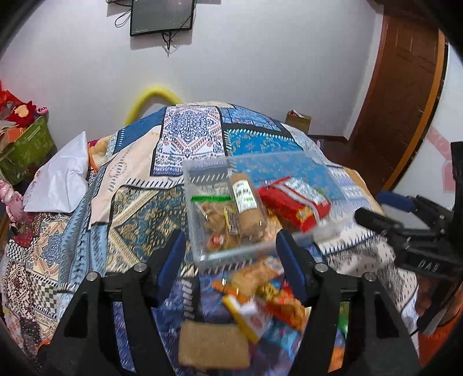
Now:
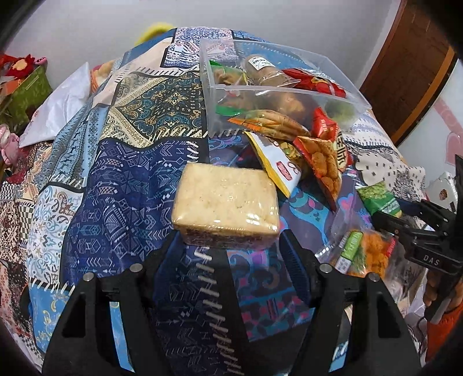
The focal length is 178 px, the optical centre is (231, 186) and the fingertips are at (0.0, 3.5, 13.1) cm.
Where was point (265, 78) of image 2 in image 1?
[245, 229]
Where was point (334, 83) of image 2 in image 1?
[319, 203]
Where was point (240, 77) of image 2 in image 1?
[222, 222]
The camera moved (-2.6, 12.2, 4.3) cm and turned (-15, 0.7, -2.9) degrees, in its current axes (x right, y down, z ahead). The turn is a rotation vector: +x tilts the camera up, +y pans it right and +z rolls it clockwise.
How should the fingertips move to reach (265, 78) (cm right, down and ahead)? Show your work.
Match in image 1: (245, 229)
Lens distortion: too large to triangulate
Depth ≈ 18.1 cm
Right of the camera ≈ 4.0 cm
Down from the camera ≈ -12.9 cm
From the fingertips = (right, down, depth) − fingertips = (4.0, -12.9, 18.1) − (0.0, 3.5, 13.1) = (4.0, -16.4, 5.0) cm
If I closed now, would that point be between the fingertips? no
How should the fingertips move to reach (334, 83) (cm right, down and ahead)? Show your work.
Match in image 1: (319, 203)
Lens distortion: too large to triangulate
Depth ≈ 19.2 cm
Right of the camera ≈ 14.6 cm
Down from the camera ≈ -14.8 cm
From the fingertips = (right, down, depth) − fingertips = (14.6, -14.8, 19.2) − (0.0, 3.5, 13.1) = (14.6, -18.3, 6.1) cm
If I closed now, would that point be between the fingertips? no
